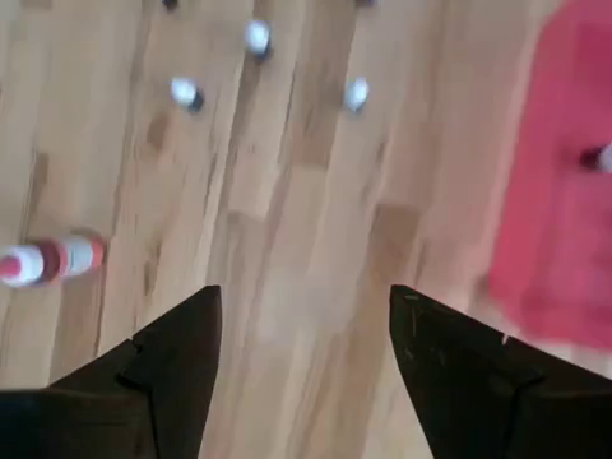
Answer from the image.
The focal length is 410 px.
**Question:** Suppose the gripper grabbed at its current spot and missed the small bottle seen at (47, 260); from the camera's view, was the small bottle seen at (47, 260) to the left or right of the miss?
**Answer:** Left.

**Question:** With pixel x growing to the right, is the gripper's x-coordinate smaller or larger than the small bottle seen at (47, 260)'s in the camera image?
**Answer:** Larger.

